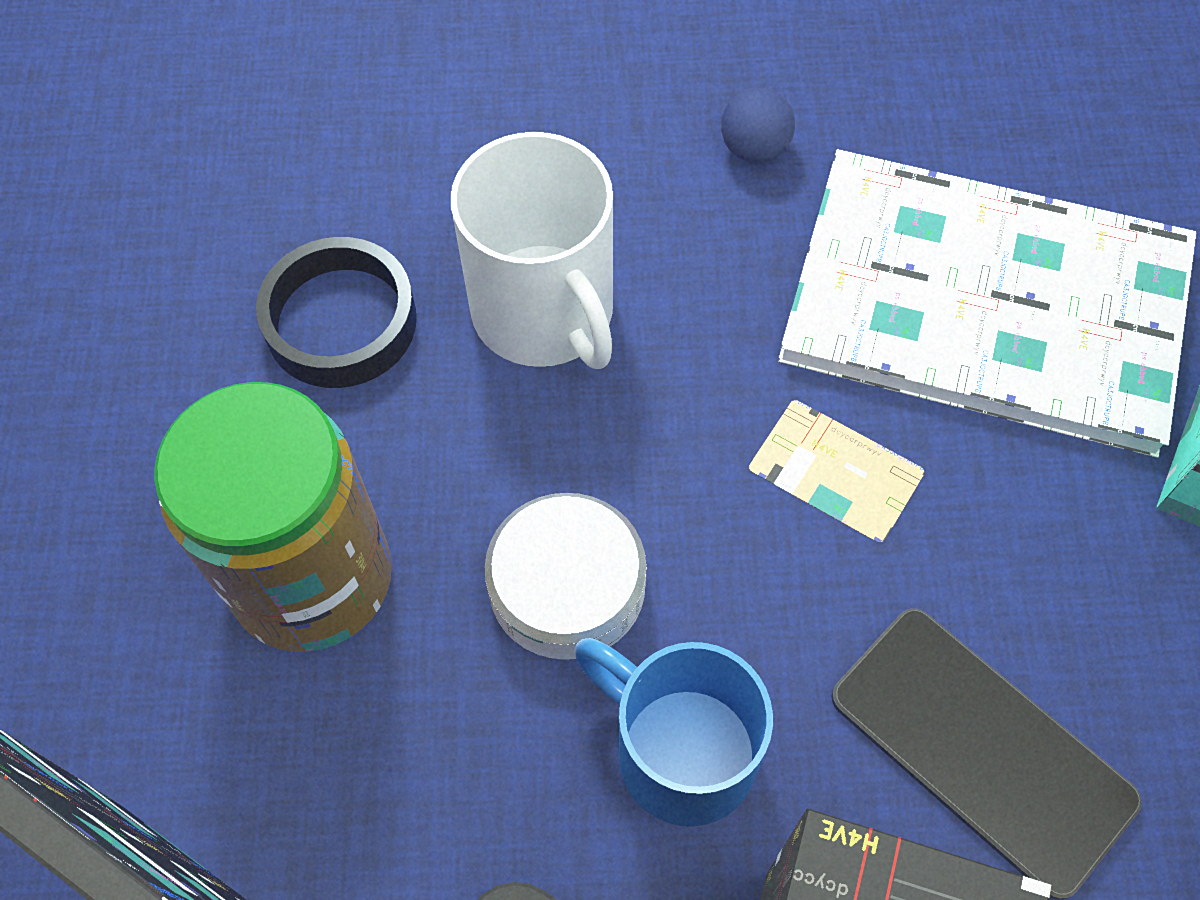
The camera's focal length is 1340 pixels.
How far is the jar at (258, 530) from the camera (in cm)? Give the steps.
Physical size ≈ 8.7 cm
Edge pixels: (202, 573), (353, 458)
Size in the image = √((353 − 202)² + (573 − 458)²) = 190 px
Depth = focal length × physical size ÷ size in the image = 1340 × 8.7 ÷ 190 = 61.4 cm
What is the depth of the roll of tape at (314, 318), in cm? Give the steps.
Physical size ≈ 9.0 cm
Edge pixels: (262, 333), (411, 292)
Size in the image = √((411 − 262)² + (333 − 292)²) = 155 px
Depth = focal length × physical size ÷ size in the image = 1340 × 9.0 ÷ 155 = 77.8 cm
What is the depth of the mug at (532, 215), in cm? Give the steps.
Physical size ≈ 13.4 cm
Edge pixels: (532, 132), (532, 365)
Size in the image = 365 − 132 = 233 px
Depth = focal length × physical size ÷ size in the image = 1340 × 13.4 ÷ 233 = 77.1 cm
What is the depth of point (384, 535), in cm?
72.9
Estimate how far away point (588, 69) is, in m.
0.894
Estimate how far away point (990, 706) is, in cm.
69.0
